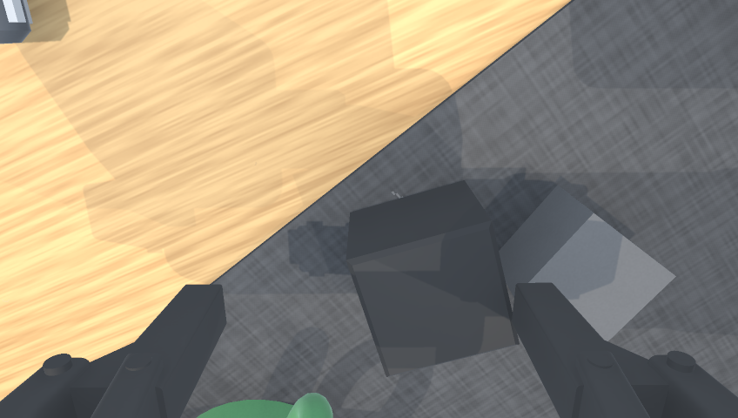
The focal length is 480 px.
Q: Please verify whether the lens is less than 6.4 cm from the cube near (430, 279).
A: No
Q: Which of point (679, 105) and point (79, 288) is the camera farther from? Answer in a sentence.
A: Point (79, 288) sits farther back.
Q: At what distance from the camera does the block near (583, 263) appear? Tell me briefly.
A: Depth: 13.6 cm.
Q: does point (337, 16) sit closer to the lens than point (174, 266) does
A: Yes
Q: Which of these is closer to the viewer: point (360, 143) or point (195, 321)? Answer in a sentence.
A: The closer one is point (195, 321).
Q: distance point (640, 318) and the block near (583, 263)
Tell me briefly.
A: Around 5.7 cm.
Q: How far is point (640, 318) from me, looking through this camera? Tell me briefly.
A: Roughly 17.3 cm from the viewpoint.
